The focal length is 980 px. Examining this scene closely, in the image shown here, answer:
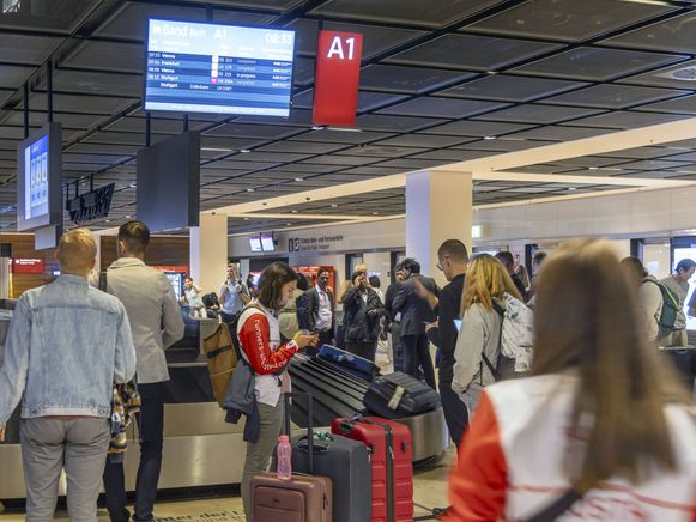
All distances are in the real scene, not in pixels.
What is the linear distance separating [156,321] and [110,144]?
8207 millimetres

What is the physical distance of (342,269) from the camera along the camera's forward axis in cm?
2893

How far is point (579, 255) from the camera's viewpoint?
64.7 inches

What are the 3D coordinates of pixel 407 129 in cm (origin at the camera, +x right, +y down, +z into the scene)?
(72, -159, 1189)

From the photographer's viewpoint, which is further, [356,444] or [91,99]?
[91,99]

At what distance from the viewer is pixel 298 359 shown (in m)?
10.3

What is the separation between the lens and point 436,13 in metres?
6.75

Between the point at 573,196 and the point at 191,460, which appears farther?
the point at 573,196

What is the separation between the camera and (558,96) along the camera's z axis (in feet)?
32.4

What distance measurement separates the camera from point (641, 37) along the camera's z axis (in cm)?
745

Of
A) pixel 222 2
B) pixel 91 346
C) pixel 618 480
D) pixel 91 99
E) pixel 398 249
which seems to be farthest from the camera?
pixel 398 249

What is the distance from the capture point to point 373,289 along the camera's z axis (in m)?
12.5

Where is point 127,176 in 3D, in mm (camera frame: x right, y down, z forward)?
(-3924, -1504, 17299)

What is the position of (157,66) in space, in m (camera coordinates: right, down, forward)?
(-1.22, -1.24, 6.21)

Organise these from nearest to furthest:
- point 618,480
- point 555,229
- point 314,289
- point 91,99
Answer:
point 618,480, point 91,99, point 314,289, point 555,229

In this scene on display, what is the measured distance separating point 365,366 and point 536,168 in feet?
26.2

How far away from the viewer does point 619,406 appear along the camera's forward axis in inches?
61.1

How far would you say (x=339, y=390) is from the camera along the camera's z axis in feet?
28.9

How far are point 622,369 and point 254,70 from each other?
16.7ft

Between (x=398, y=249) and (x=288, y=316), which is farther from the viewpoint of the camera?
(x=398, y=249)

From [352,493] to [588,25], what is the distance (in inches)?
157

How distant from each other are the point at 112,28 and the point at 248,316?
117 inches

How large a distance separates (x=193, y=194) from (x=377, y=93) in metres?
3.08
